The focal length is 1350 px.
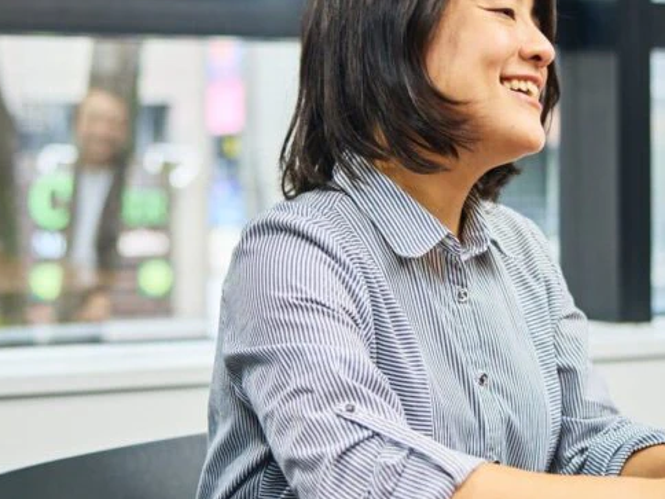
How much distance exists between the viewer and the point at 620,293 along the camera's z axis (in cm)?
290

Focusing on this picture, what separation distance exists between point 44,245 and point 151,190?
0.25 meters

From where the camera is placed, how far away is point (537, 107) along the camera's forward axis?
5.02ft

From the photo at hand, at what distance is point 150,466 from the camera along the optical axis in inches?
60.7

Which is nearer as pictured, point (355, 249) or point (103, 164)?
point (355, 249)

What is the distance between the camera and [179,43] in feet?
9.33

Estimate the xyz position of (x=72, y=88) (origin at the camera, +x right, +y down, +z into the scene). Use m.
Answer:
(-0.53, -0.33, 2.76)

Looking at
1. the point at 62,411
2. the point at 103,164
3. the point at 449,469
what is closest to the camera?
the point at 449,469

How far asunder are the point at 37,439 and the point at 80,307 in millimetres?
472

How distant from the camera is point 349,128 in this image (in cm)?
151

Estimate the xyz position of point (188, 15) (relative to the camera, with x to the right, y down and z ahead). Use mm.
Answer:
(-275, -448, 2606)

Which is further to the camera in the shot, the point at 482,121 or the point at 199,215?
the point at 199,215

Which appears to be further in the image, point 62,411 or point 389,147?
point 62,411

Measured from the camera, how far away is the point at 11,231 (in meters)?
2.73

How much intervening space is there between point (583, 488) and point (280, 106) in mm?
1808

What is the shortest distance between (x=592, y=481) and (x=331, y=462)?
23 centimetres

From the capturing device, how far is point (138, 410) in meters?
2.41

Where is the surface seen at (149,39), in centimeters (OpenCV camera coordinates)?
(-35, -40, 262)

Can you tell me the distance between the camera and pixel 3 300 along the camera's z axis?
107 inches

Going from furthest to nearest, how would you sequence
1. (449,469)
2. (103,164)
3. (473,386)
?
(103,164) > (473,386) > (449,469)

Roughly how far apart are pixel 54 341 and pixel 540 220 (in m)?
1.11

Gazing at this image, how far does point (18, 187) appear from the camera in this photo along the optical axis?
2.73 m

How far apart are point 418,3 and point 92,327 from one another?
1.46 m
